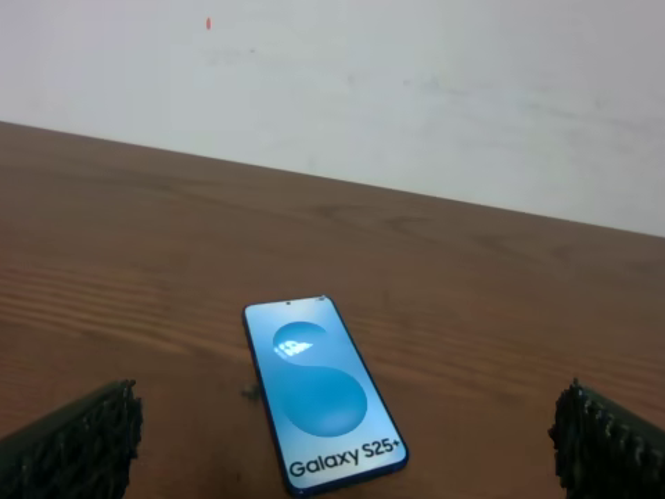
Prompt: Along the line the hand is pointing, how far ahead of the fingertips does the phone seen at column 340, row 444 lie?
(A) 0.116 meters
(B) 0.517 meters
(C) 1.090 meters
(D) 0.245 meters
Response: (A)

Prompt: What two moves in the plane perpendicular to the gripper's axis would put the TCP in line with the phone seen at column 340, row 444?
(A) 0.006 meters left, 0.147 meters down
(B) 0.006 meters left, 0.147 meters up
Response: (A)

